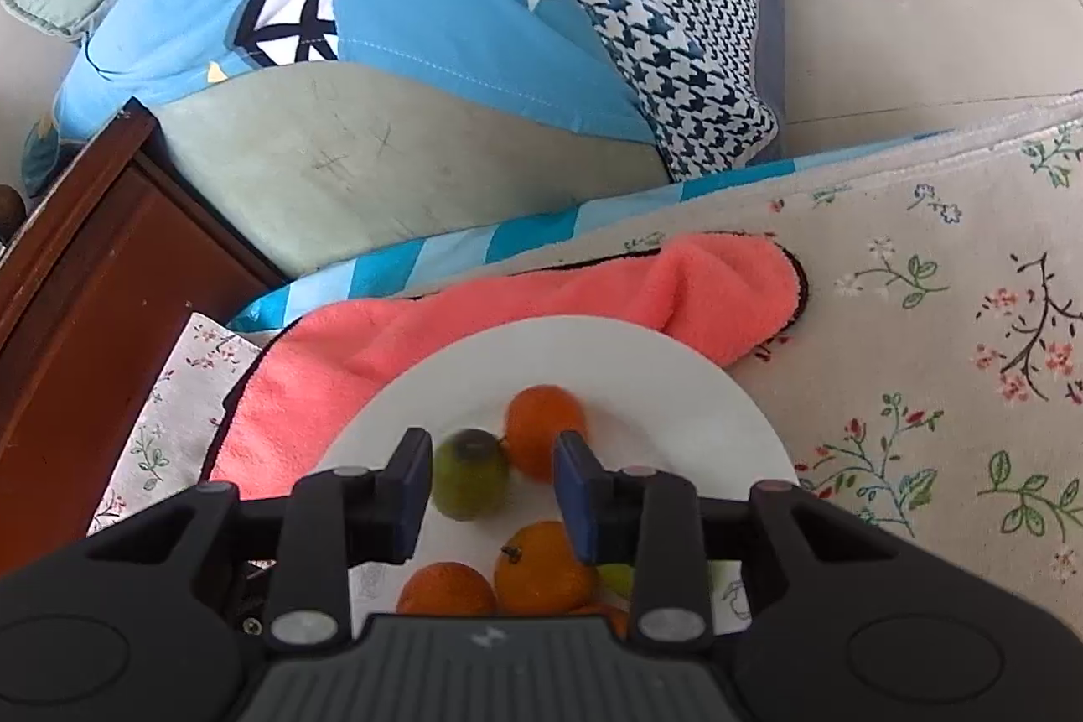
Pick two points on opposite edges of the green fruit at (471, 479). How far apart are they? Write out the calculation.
Actual size ≈ 3.1 cm
Edge pixels: (471, 429), (471, 521)
Size in pixels = 521 - 429 = 92 px
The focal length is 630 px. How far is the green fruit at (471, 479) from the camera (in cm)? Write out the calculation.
Distance from the camera = focal length · actual size / size in pixels = 630 · 3.1 / 92 = 21.2 cm
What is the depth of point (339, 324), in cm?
32.2
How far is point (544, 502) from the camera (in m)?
0.201
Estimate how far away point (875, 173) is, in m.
0.214
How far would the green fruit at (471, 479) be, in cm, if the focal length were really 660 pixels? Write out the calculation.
Distance from the camera = focal length · actual size / size in pixels = 660 · 3.1 / 92 = 22.2 cm
